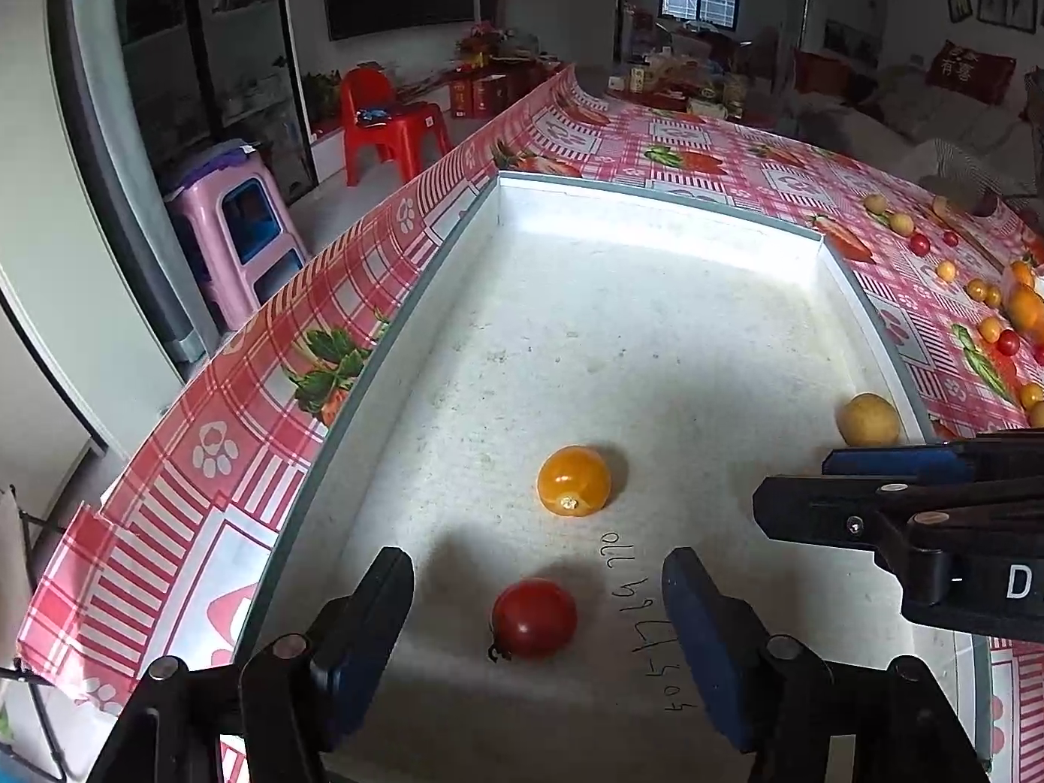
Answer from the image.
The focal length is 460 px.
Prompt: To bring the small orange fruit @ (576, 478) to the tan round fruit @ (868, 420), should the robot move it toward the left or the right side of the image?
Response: right

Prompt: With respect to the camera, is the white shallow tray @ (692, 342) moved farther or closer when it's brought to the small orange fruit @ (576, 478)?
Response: closer

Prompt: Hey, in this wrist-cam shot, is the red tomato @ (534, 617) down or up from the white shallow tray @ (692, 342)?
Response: down

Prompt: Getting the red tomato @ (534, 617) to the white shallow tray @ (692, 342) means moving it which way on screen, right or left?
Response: right

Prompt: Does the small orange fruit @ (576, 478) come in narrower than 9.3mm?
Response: no

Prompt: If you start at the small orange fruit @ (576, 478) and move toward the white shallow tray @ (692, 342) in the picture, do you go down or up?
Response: up

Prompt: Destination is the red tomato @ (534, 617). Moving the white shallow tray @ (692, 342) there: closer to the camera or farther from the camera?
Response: closer

